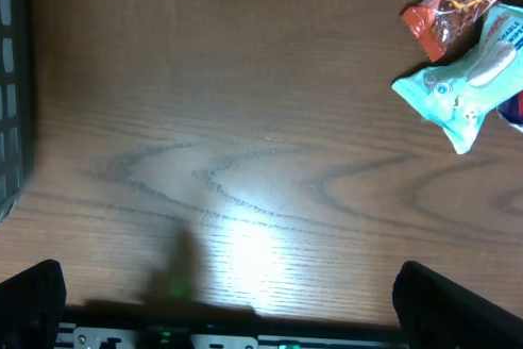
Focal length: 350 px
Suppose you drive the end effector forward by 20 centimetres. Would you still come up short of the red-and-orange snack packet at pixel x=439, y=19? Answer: Yes
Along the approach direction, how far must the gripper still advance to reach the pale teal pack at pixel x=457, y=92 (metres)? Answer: 0.212 metres
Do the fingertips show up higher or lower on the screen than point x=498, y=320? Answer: Higher
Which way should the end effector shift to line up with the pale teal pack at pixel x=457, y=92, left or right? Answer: Right
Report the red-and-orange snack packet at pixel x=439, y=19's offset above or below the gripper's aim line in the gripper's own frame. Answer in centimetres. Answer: Up: 5.0 centimetres
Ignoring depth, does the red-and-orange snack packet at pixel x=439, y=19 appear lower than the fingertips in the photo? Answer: No
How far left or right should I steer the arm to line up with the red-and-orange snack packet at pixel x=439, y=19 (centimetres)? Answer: Right: 18.2 centimetres
